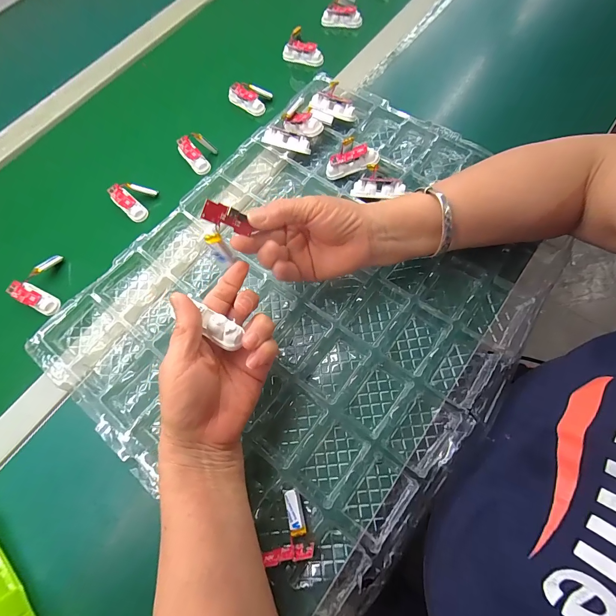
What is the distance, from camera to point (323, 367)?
0.309 metres

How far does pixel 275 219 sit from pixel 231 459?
0.617 ft

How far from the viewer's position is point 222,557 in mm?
210

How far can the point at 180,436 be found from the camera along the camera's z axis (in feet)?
0.712

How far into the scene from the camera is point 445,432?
10.70 inches

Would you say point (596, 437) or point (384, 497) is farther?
point (384, 497)

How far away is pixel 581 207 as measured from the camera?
0.921 ft

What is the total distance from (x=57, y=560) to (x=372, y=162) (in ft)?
1.634

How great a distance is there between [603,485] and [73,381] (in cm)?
42.6

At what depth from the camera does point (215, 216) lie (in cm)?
23.9

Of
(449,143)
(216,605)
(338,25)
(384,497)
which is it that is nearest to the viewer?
(216,605)

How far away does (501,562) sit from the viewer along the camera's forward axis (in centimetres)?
20.5

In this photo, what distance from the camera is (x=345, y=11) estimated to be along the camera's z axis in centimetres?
49.1

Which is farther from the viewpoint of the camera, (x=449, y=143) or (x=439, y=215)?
(x=449, y=143)

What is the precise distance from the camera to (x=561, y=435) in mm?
216

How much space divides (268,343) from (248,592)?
170mm

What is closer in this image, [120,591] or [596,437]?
[596,437]

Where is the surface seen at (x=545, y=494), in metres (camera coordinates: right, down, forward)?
(0.159, 0.125, 0.212)

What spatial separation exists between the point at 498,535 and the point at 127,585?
0.314 meters

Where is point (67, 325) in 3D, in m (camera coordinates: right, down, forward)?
(-0.249, 0.018, 0.328)

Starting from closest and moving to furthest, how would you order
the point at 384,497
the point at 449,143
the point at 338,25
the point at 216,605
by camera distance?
the point at 216,605 < the point at 384,497 < the point at 449,143 < the point at 338,25

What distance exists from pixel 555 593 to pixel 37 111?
74.4cm

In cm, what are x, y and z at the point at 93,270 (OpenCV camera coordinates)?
(-38.3, -6.7, 56.4)
